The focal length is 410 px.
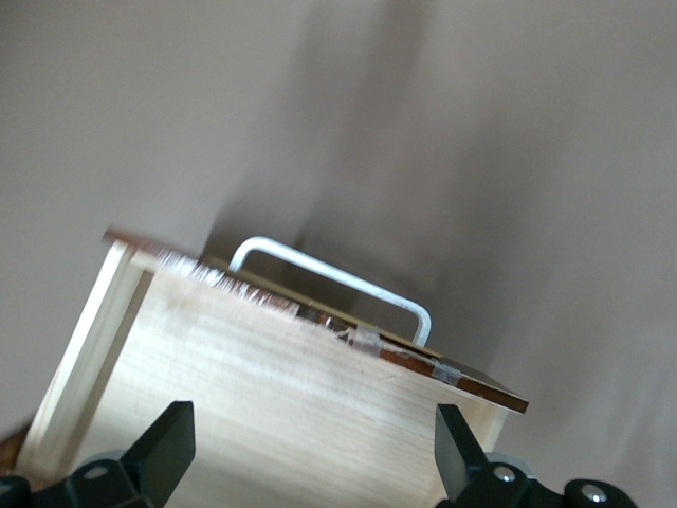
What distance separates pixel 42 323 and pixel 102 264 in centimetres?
9.4

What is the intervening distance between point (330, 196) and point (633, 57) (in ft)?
1.273

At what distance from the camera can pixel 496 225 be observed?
0.476 meters

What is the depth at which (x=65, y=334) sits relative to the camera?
0.457 m

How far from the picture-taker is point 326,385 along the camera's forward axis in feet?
1.154

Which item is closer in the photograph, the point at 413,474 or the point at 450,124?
the point at 413,474

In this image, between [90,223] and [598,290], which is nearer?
[90,223]

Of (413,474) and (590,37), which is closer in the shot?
(413,474)

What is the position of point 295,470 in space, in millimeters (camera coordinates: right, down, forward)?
(-40, 183, 351)

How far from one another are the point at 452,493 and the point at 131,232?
437 mm

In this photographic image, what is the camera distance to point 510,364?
48.6 centimetres

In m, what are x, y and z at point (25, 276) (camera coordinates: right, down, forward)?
(-0.351, 0.020, 0.451)

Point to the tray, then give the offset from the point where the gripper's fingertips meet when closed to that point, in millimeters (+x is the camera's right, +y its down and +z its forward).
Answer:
(266, 393), offset (-54, 52, 184)

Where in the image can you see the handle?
[339, 277]

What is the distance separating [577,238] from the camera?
48.2 centimetres

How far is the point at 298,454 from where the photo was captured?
352mm

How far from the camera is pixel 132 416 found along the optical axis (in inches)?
13.34

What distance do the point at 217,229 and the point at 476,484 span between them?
1.337 ft

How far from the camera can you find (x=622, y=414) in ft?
1.629
